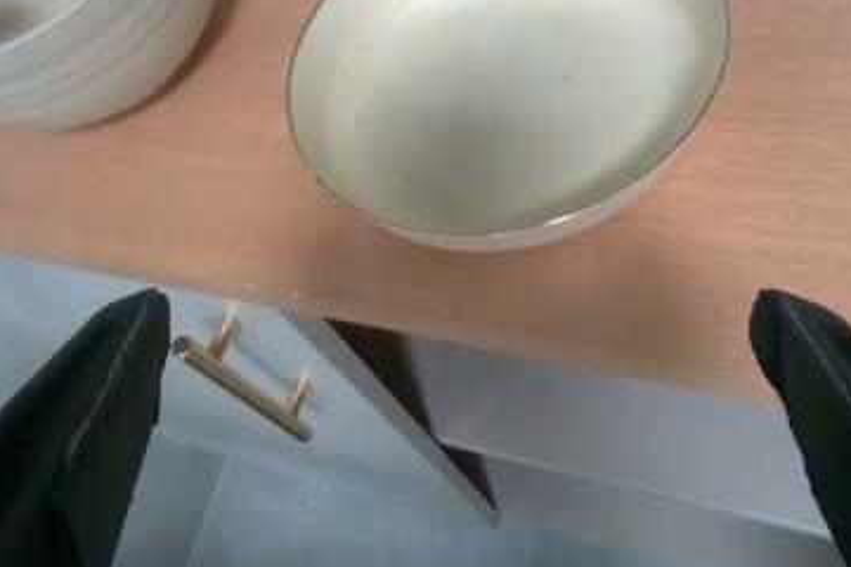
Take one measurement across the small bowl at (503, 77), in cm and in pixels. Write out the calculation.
Real size ≈ 15.1 cm
Edge pixels: (291, 77), (722, 77)
Size in pixels = 722 - 291 = 431 px
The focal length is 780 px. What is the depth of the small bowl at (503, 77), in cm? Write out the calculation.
Depth = focal length · real size / size in pixels = 780 · 15.1 / 431 = 27.3 cm
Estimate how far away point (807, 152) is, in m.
0.255
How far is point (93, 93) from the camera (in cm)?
30.2
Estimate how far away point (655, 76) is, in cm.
27.2
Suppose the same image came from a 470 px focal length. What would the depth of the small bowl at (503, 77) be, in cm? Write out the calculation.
Depth = focal length · real size / size in pixels = 470 · 15.1 / 431 = 16.5 cm
